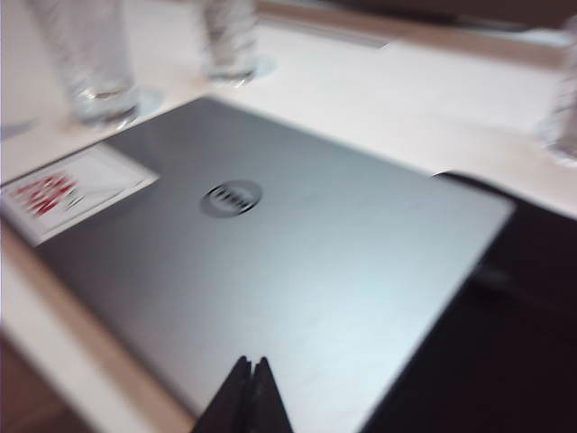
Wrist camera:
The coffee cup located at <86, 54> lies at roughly 38.4 centimetres from the camera.
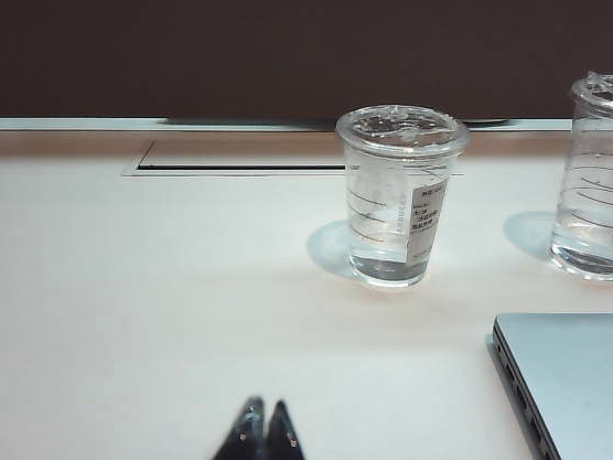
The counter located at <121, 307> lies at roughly 37.6 centimetres from the camera.
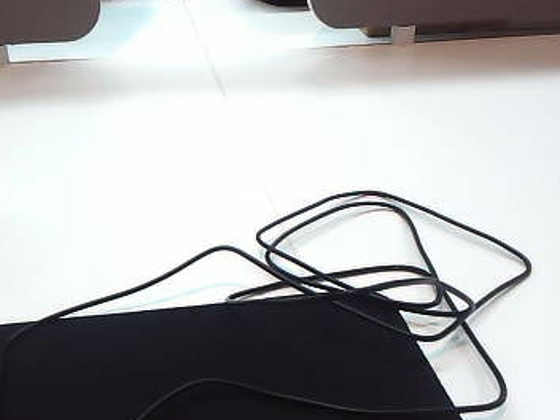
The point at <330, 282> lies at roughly 38.8 centimetres from the camera.
